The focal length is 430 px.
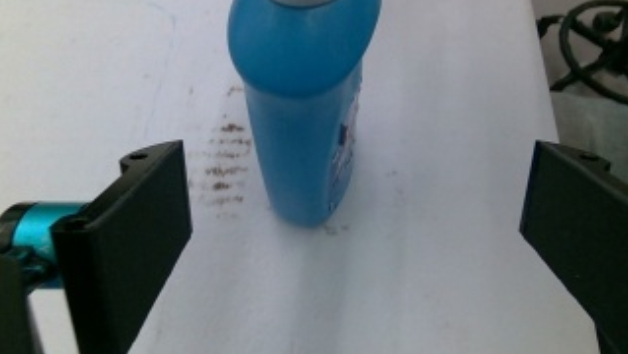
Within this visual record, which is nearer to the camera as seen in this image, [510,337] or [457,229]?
[510,337]

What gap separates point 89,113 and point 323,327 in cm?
22.9

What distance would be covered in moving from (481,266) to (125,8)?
34.5cm

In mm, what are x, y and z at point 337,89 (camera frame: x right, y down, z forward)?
(9, -32, 152)

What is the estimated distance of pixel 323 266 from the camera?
27.5 cm

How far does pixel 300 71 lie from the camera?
0.470 ft

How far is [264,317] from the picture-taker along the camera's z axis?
0.263m

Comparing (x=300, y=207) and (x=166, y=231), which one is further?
(x=300, y=207)

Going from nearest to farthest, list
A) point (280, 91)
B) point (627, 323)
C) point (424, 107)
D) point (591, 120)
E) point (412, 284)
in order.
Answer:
point (627, 323), point (280, 91), point (412, 284), point (424, 107), point (591, 120)

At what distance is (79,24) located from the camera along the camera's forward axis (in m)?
0.351

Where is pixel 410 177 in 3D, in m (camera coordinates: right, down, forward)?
(0.068, 0.000, 0.299)

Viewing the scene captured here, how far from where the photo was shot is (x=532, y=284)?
272mm

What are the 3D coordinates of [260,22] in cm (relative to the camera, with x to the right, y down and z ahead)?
(-1.8, -5.1, 13.9)

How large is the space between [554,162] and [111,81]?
1.060ft

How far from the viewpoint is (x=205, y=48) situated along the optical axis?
1.115 feet

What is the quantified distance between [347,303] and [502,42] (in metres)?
0.243

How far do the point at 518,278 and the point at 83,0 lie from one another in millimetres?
404

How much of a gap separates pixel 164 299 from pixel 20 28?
0.864ft

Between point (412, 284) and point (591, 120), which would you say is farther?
point (591, 120)

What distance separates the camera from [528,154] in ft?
1.003

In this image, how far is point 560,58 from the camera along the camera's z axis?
43.39 inches

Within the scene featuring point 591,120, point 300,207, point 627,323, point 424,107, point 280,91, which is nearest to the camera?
point 627,323

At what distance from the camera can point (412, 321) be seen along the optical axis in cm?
26.3
